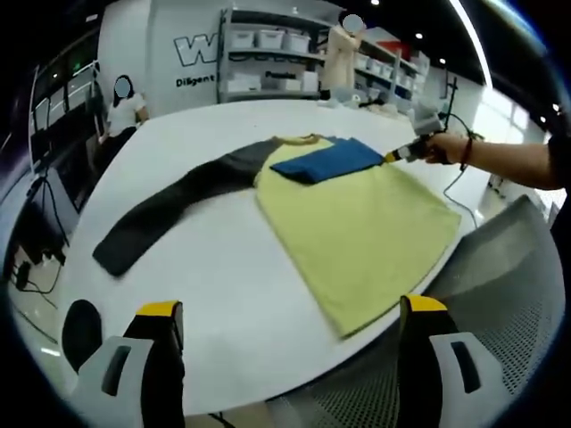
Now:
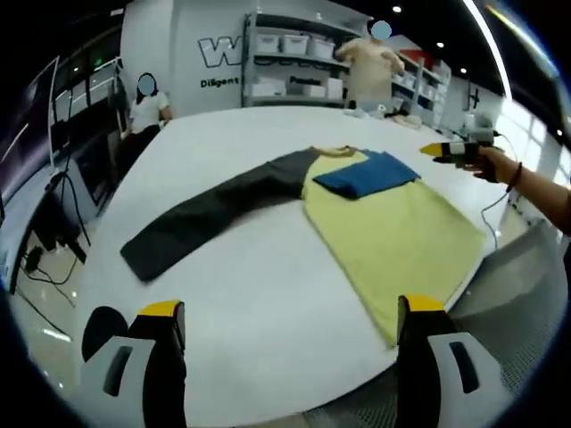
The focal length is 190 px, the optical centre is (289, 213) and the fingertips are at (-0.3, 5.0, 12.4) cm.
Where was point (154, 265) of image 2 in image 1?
[124, 259]
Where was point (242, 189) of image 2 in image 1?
[198, 179]
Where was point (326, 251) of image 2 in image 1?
[275, 238]
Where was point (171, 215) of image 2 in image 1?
[138, 209]
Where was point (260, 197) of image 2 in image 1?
[215, 186]
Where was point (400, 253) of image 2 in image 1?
[358, 237]
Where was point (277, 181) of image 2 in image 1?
[230, 170]
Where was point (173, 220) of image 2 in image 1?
[139, 214]
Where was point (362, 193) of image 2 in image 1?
[321, 178]
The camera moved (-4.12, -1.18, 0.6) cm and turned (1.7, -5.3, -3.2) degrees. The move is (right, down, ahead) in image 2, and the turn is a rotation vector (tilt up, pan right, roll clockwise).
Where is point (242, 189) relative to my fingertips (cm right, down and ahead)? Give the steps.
Match in image 1: (198, 179)
Lens distortion: too large to triangulate
Estimated depth ≈ 26.3 cm
Right of the camera ≈ -6.8 cm
Down from the camera ≈ -3.4 cm
From the fingertips = (right, down, depth) - fingertips = (-6.8, -3.4, 26.3) - (-0.3, 5.0, 12.4) = (-6.5, -8.4, 13.9) cm
Would closing now pinch that exact spot? no
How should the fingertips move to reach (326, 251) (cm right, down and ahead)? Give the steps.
Match in image 1: (275, 238)
Lens distortion: small
With the camera's turn undone = (275, 238) rotated by (-1.7, 5.3, 3.2) degrees = (291, 243)
Shift in x = 291 - 326 = -35 px
Pixels from centre = 291 - 289 = 2 px
Depth = (focal length × move right - pixels from centre × move ahead) / shift = (190 × (-4.12) - 2 × 0.6) / (-35) = (-782.8 - 1.2) / (-35) = -784 / (-35) = 22.4 cm
Right of the camera = (x - centre x) × depth / focal length = (326 - 289) × 22.4 / 190 = 4.4 cm
Down from the camera = (y - centre y) × depth / focal length = (251 - 213) × 22.4 / 190 = 4.5 cm
From the fingertips = (right, down, depth) - fingertips = (4.4, 4.5, 22.4) - (-0.3, 5.0, 12.4) = (4.7, -0.5, 10.0) cm
Would closing now pinch that exact spot? no
